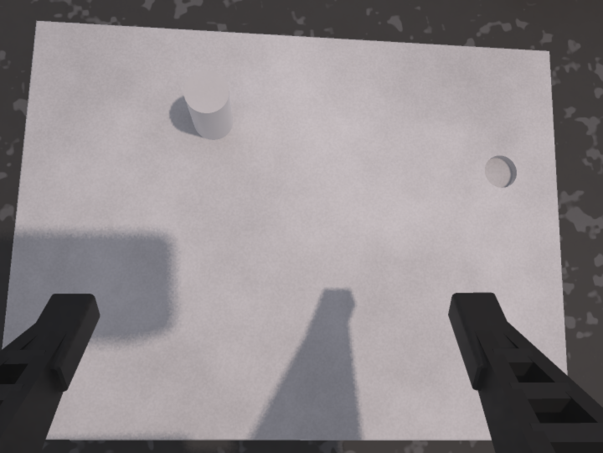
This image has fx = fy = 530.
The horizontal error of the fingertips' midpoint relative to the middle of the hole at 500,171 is 9.4 cm.
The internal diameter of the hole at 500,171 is 1.2 cm.
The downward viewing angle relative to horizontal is 80°.
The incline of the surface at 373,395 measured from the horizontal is 0°.
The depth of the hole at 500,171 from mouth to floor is 0.3 cm.
